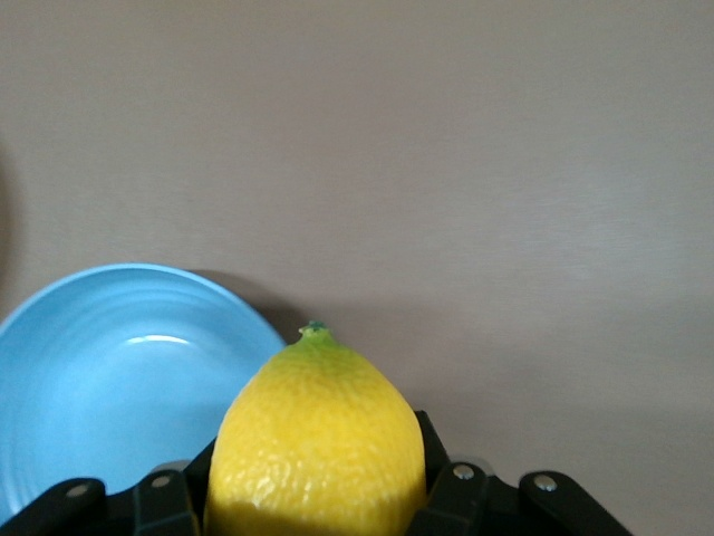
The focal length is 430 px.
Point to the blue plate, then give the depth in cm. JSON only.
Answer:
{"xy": [100, 380], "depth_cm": 23.5}

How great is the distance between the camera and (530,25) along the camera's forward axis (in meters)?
0.221

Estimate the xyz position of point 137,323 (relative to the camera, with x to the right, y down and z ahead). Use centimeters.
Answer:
(-11.9, 2.9, 23.0)

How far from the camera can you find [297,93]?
23.6 centimetres

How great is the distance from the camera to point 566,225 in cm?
21.5

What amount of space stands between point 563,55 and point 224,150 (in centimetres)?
18.6

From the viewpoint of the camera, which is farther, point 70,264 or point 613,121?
point 70,264

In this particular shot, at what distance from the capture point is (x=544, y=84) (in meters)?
0.219

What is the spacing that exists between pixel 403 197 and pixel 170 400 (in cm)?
16.4

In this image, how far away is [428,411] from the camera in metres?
0.222

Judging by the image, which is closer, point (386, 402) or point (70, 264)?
point (386, 402)

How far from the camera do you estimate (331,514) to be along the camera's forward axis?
9.5 centimetres

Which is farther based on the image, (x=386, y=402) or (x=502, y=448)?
(x=502, y=448)

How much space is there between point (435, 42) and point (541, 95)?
0.062 metres

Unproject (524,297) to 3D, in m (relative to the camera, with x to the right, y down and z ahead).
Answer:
(0.083, 0.014, 0.217)

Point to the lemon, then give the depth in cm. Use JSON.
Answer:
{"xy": [316, 441], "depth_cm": 10.1}

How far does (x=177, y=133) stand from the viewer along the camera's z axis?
244mm

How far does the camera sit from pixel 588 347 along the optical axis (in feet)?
0.697

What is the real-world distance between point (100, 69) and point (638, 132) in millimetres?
298
